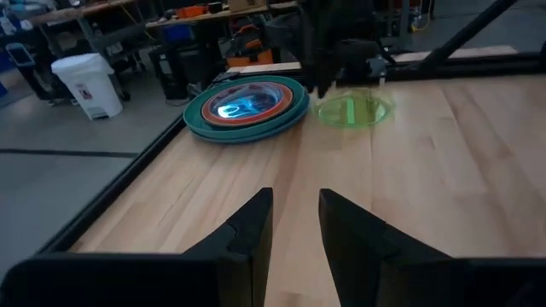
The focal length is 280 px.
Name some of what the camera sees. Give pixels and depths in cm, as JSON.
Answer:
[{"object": "plates", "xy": [290, 116], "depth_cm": 50.8}]

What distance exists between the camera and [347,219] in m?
0.08

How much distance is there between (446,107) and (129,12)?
403.6 centimetres

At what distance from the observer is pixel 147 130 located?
261.2 centimetres

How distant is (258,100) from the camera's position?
56.8cm

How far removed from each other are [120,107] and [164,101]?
50.0 centimetres

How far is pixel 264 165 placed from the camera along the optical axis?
447mm

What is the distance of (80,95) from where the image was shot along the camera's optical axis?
2876 mm

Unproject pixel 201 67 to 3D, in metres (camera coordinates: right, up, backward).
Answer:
(-0.754, 0.911, -2.843)

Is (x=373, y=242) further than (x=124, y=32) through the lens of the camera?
No

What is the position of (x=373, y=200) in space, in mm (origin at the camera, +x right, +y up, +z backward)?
(125, -57, -350)

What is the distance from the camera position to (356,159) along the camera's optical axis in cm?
42.2

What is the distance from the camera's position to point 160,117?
2.80 m

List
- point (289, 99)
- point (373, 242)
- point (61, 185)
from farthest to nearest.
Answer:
1. point (61, 185)
2. point (289, 99)
3. point (373, 242)

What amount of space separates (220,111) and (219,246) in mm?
511

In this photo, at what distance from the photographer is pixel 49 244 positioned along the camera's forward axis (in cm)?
35.9

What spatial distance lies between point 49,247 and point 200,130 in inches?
10.68

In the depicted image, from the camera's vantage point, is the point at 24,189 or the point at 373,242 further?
the point at 24,189
